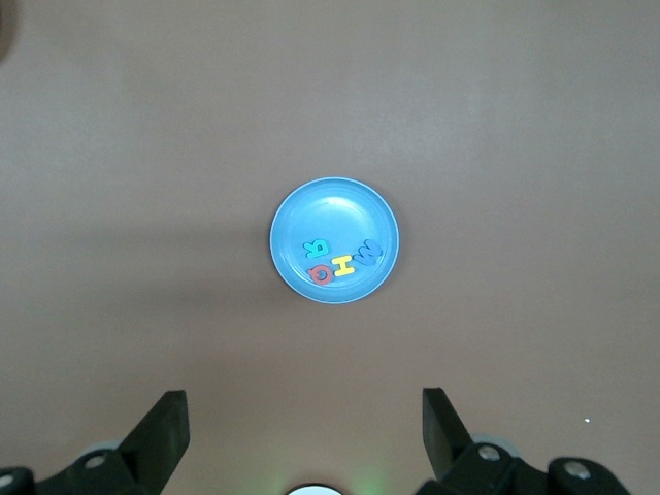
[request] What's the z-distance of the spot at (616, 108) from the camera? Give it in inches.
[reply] The spot at (616, 108) lies at roughly 23.5 inches from the camera.
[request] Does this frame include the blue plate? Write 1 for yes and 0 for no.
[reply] 1
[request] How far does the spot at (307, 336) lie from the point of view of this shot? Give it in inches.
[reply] The range from the camera to the spot at (307, 336) is 26.3 inches.
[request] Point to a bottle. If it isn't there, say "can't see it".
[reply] can't see it
